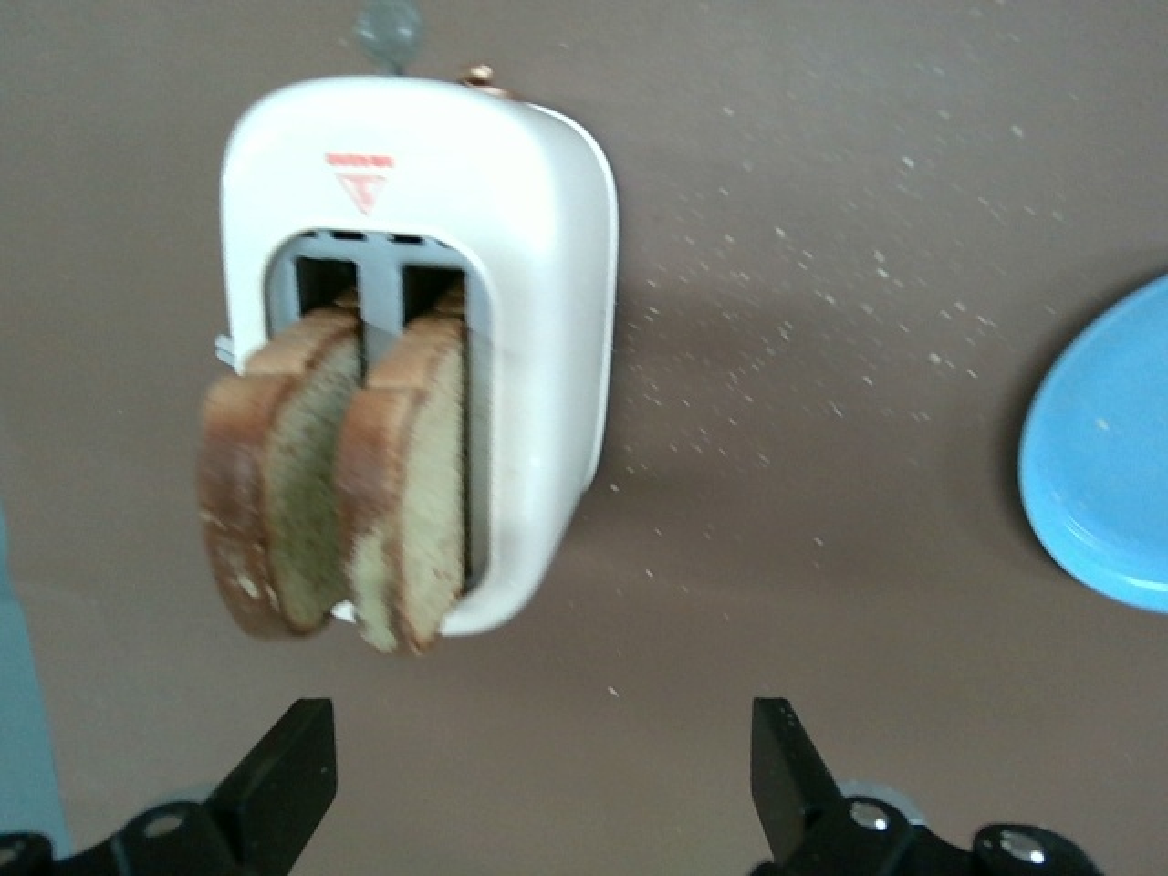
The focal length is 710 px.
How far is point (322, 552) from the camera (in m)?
0.253
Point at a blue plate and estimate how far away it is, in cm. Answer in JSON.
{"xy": [1092, 460], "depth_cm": 38.6}
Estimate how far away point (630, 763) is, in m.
0.523
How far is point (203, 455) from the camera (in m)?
0.207
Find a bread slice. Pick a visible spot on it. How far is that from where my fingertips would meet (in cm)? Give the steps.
Where the fingertips would meet: pixel (545, 713), depth ≈ 16.4 cm
Bread slice: pixel (269, 418), depth ≈ 21.2 cm
Ahead = object depth − fingertip depth = 21.2 − 16.4 = 4.8 cm
Right of the fingertips ≈ -8.6 cm
Down from the fingertips ≈ -7.0 cm
Total distance = √(ahead² + right² + down²) = √(4.8² + (-8.6)² + (-7.0)²) = 12.1 cm
